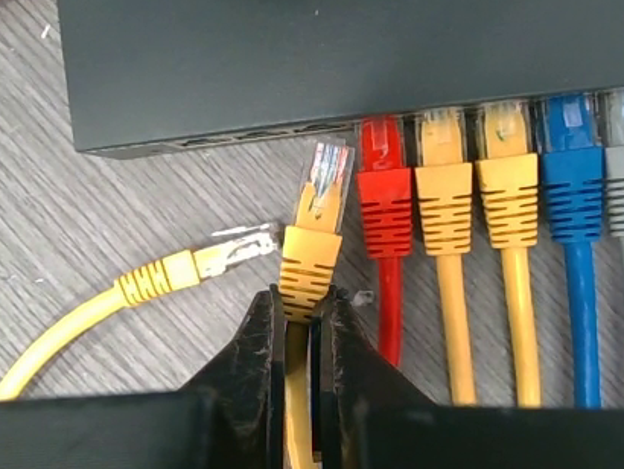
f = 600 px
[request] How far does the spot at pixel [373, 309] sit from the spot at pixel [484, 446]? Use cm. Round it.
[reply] 13 cm.
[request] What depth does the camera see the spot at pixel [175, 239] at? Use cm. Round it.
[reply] 16 cm.
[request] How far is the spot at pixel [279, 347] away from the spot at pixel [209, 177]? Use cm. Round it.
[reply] 7 cm.
